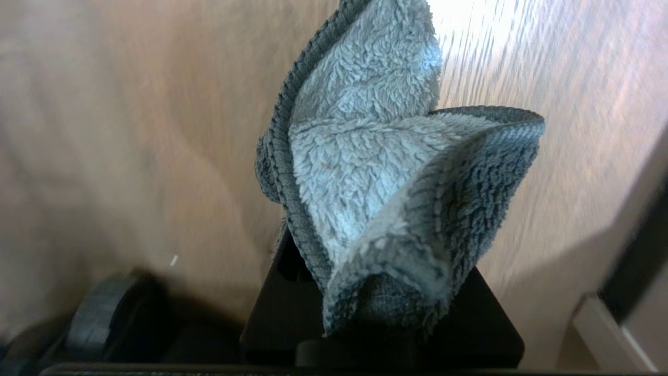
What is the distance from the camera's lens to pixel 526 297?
0.486m

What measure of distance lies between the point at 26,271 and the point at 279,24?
1.919 feet

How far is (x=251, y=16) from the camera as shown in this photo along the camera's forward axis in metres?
0.335

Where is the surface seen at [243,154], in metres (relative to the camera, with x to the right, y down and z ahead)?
(-0.112, -0.037, 0.410)

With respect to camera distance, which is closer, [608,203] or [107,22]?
[107,22]

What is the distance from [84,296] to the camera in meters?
0.569

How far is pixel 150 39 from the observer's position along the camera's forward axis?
0.354m

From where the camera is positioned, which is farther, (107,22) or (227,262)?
(227,262)

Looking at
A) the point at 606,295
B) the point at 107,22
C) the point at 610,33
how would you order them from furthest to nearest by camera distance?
the point at 606,295
the point at 107,22
the point at 610,33

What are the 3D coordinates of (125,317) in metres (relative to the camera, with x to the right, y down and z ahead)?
(-0.280, 0.178, 0.445)

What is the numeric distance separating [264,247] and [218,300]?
148 millimetres

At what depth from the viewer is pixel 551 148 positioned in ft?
1.230

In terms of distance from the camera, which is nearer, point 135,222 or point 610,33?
point 610,33

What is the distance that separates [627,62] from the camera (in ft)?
1.067

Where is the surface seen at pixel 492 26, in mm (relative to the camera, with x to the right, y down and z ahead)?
(150, -151, 322)

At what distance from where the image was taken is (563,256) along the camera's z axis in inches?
17.49

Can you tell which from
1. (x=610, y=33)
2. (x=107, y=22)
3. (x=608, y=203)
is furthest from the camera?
(x=608, y=203)

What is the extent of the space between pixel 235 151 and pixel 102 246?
0.285 m

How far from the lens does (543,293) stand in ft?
1.575

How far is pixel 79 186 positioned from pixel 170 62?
235mm

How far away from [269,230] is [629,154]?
43.7 cm

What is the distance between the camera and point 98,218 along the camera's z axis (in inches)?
18.89

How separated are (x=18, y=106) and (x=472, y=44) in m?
0.522
